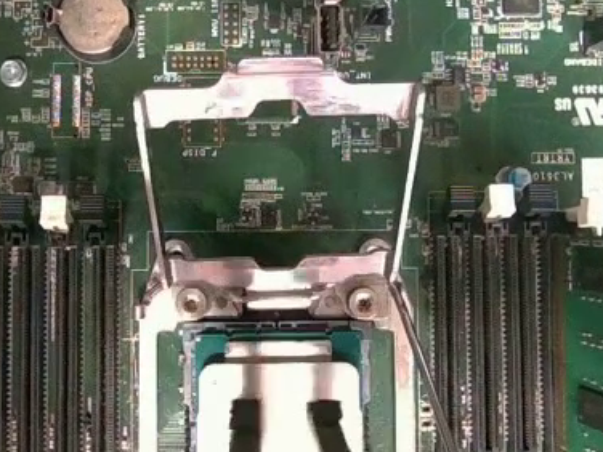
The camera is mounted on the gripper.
(1) If you measured straight from the cpu cover seen at (279,132) to the surface at (454,172) with a ruler, what would you get? Tell me briefly.
Solution: Looks like 0.051 metres.
(2) Give me the depth of the surface at (140,292). Answer in a sentence.
Solution: It's 0.176 metres away.
(3) Check whether the surface at (8,13) lies at a greater depth than the surface at (278,79).
Solution: Yes
